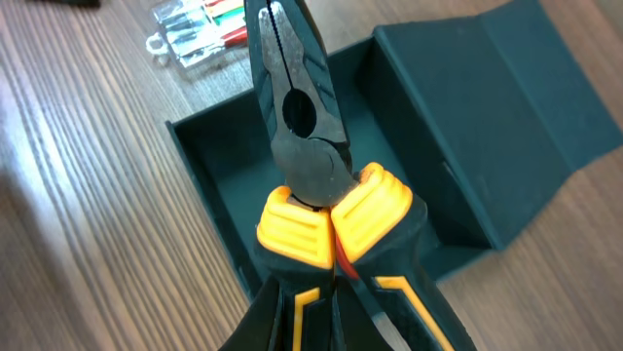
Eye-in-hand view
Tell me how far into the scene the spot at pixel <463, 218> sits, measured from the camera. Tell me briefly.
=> About 25.8 cm from the camera.
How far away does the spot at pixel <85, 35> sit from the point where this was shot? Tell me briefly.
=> Looks like 32.1 cm.
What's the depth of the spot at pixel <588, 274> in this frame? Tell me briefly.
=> 32.6 cm, roughly.
